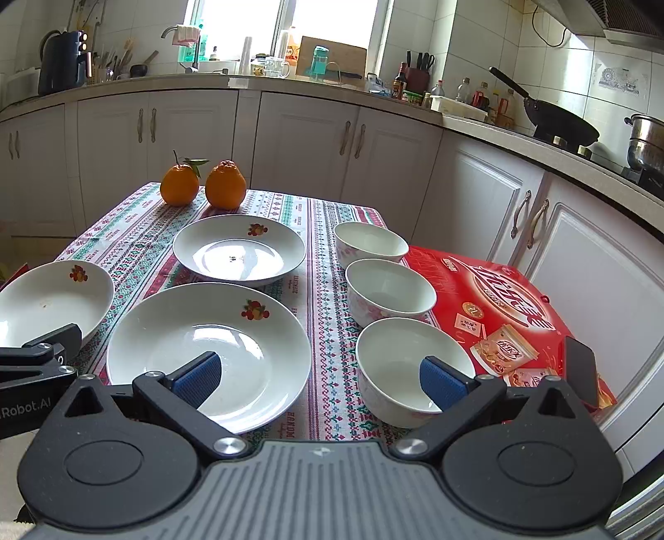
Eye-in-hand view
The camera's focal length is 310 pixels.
Relative to the camera, the point at x=104, y=90 sits at a depth of 33 inches.
The camera depth at the point at x=308, y=175 is 48 inches.
By my estimate, the point at x=118, y=190 is 44 inches from the camera.
The distance from the camera to the point at x=128, y=220 is 19 inches.
